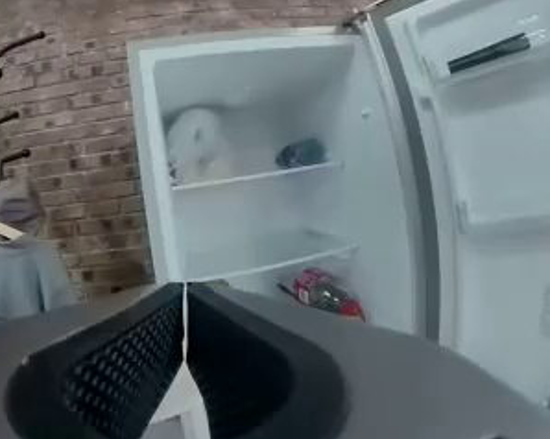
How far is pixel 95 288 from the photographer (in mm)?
864

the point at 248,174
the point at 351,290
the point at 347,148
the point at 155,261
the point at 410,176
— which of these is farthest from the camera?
the point at 248,174

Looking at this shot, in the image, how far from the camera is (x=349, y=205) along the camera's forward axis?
0.696 meters

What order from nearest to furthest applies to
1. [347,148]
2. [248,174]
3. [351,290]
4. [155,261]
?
1. [155,261]
2. [347,148]
3. [351,290]
4. [248,174]

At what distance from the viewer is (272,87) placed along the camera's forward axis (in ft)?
2.116

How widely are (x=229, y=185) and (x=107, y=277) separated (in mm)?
548

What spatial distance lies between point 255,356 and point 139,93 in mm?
427

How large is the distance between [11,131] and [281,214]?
103.4 cm

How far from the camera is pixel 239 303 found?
0.103 meters

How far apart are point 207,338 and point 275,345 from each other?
0.037 m

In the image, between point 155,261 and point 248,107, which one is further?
point 248,107

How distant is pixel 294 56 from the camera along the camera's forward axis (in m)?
0.494

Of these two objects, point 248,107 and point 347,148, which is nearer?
point 347,148

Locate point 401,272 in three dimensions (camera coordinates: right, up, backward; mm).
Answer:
(252, -108, -577)

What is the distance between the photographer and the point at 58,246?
0.802 metres

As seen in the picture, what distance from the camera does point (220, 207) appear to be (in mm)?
860

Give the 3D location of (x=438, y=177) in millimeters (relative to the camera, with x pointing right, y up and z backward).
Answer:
(270, 57, -456)

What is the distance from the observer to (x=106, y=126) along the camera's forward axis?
2.671 ft

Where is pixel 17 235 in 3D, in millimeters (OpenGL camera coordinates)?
(-497, -60, -405)

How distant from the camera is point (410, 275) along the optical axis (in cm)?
55.5

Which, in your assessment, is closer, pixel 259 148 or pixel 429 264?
pixel 429 264

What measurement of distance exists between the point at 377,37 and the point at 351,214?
394mm
